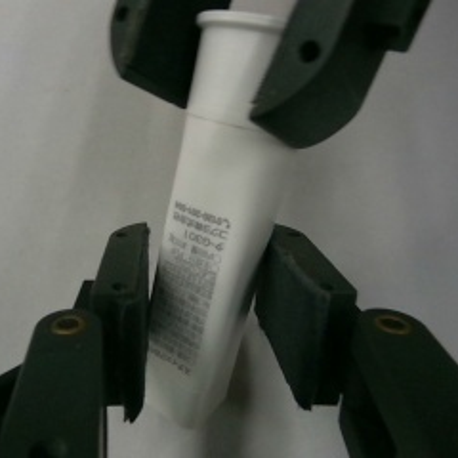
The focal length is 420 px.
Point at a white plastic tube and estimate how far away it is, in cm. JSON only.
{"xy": [233, 161], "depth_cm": 7.7}
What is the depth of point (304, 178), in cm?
14.3
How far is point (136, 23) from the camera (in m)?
0.079
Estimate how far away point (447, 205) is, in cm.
12.9
